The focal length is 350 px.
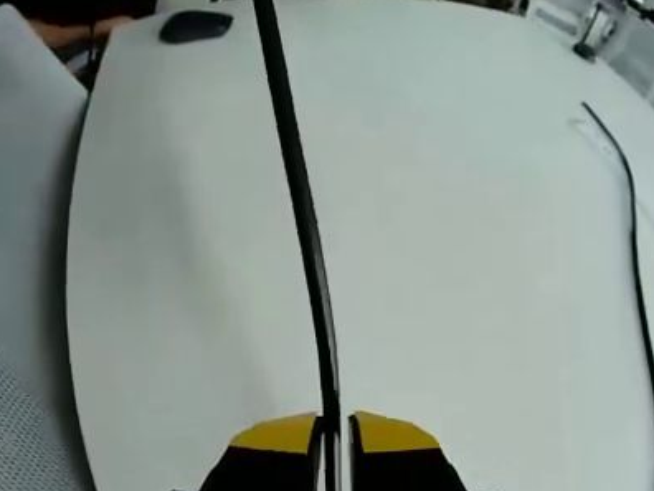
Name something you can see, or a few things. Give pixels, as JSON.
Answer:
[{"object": "cable", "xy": [299, 200]}]

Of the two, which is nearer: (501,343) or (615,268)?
(501,343)

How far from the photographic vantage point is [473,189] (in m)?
0.268

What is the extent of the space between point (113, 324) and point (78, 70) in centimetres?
84.1

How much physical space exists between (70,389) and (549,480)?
0.305 metres

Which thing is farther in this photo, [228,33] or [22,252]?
[228,33]

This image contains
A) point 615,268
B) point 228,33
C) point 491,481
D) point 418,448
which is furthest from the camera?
point 228,33

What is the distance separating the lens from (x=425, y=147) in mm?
290

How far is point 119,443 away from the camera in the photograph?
0.139 metres

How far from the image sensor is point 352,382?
176 millimetres

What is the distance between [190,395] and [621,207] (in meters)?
0.442

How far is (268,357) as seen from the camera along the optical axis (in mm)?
178

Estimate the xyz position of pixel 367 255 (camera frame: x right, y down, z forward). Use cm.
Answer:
(2.6, 0.6, 22.2)

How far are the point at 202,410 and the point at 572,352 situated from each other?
9.36 inches

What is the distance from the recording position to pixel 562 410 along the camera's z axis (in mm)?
170

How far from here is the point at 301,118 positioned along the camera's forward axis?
295 millimetres

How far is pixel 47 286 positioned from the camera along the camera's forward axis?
19.3 cm

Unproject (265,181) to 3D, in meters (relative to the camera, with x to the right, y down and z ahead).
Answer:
(-0.045, -0.047, 0.249)
